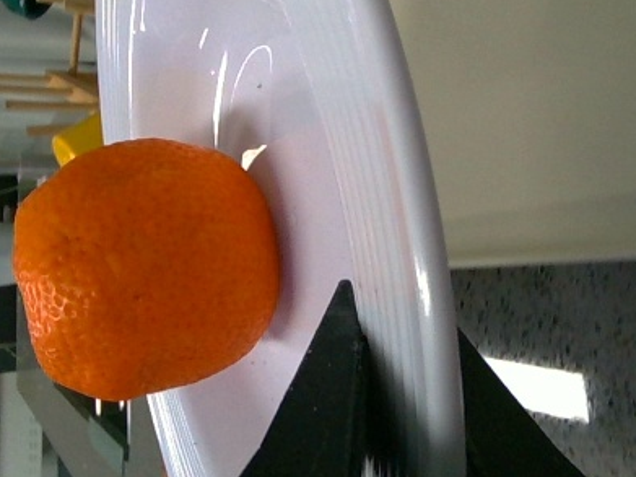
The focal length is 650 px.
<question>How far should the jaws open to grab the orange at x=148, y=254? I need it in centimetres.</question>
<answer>6.3 centimetres.</answer>
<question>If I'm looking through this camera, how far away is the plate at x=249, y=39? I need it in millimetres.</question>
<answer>171 millimetres.</answer>
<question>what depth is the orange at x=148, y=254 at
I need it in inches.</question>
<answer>5.9 inches.</answer>
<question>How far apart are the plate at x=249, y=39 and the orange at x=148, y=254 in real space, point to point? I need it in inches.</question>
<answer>2.4 inches.</answer>
